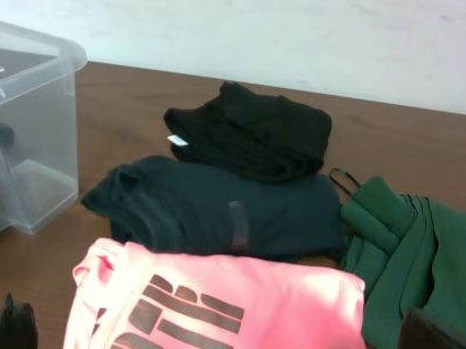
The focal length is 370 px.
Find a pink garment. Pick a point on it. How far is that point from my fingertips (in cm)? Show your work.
Where the fingertips would meet: at (216, 336), depth: about 9.5 cm
Pink garment: at (224, 331), depth: about 20.9 cm
Forward = object depth - fingertip depth = 20.9 - 9.5 = 11.4 cm
Right of the fingertips: about 0.4 cm
Down from the fingertips: about 3.9 cm
Total distance = sqrt(forward^2 + right^2 + down^2) = sqrt(11.4^2 + 0.4^2 + 3.9^2) = 12.1 cm
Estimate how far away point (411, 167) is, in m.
0.45
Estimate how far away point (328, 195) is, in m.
0.32
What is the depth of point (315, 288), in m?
0.23
